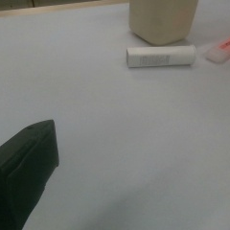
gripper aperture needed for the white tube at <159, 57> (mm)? A gripper closing on the white tube at <159, 57> needs an opening of about 24 mm.
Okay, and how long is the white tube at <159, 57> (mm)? The estimated length of the white tube at <159, 57> is 89 mm.
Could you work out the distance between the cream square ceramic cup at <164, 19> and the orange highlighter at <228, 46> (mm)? distance from the cream square ceramic cup at <164, 19> to the orange highlighter at <228, 46> is roughly 104 mm
